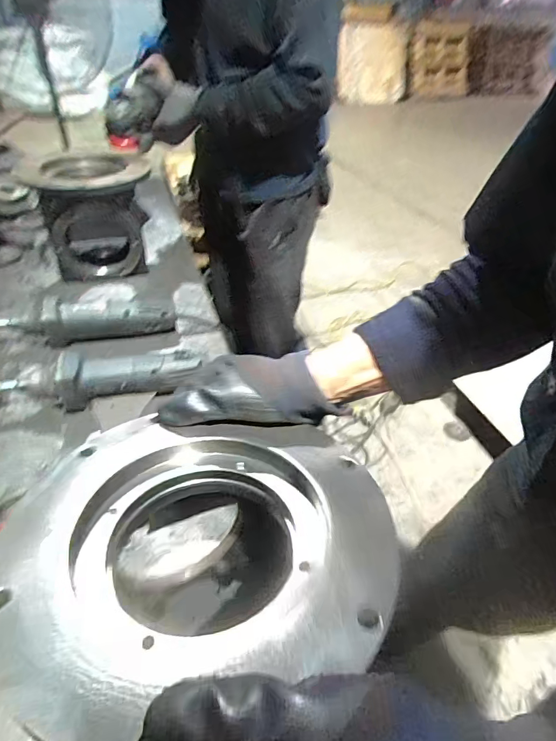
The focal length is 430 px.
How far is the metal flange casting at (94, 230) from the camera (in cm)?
80.2
